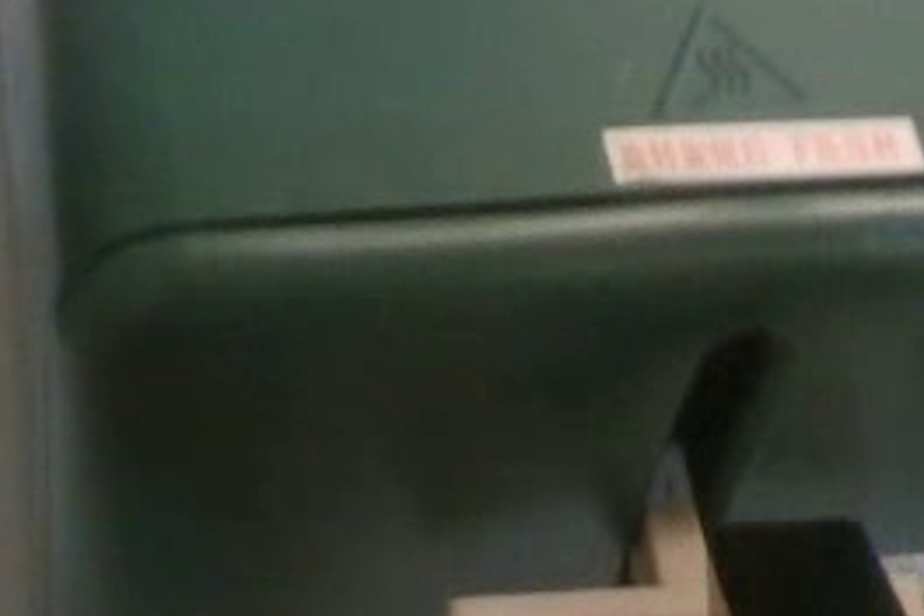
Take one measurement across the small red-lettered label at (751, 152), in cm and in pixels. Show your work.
Real size ≈ 2.8 cm
Endpoints: (607, 158), (922, 146)
Apparent size = √((922 − 607)² + (158 − 146)²) = 315 px
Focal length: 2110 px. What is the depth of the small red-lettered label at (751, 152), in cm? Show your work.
Depth = focal length × real size ÷ apparent size = 2110 × 2.8 ÷ 315 = 18.8 cm
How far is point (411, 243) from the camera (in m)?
0.17
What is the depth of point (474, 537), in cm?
20.1
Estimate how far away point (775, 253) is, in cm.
17.7
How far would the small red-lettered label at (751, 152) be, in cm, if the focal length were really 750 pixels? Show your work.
Depth = focal length × real size ÷ apparent size = 750 × 2.8 ÷ 315 = 6.7 cm
